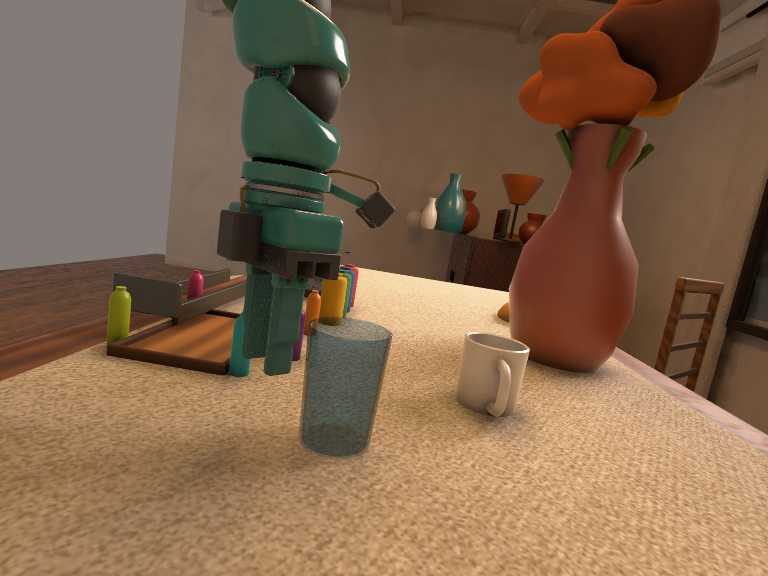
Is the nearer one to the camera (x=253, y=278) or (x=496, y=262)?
(x=253, y=278)

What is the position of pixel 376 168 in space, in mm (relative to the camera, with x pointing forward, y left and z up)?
(5147, 90, 1430)

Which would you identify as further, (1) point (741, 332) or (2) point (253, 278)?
(1) point (741, 332)

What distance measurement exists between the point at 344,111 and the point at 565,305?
493.1 cm

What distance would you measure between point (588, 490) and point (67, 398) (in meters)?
0.458

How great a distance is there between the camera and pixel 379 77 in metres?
4.999

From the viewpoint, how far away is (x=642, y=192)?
440.2 cm

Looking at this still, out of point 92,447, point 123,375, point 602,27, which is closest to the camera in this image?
point 92,447

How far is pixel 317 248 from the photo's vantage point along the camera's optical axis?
0.311 meters

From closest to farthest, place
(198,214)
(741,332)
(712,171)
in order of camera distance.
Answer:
(741,332)
(712,171)
(198,214)

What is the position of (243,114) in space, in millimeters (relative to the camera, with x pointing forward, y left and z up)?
(315, 103, 127)

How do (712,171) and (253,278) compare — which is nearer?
(253,278)

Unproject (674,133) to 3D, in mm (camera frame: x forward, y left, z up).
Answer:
(4012, -2710, 1441)

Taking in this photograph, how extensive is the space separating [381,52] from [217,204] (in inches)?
104.74

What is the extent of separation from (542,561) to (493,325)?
753mm

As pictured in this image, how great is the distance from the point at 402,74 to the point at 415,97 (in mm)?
298

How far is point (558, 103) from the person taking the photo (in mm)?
661

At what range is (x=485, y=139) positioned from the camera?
5030 mm

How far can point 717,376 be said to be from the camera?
3.012 meters

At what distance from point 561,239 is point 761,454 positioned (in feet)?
1.219

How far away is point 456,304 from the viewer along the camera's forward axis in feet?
4.007

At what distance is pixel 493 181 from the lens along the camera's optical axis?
509.2cm

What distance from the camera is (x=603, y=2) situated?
4.066 m
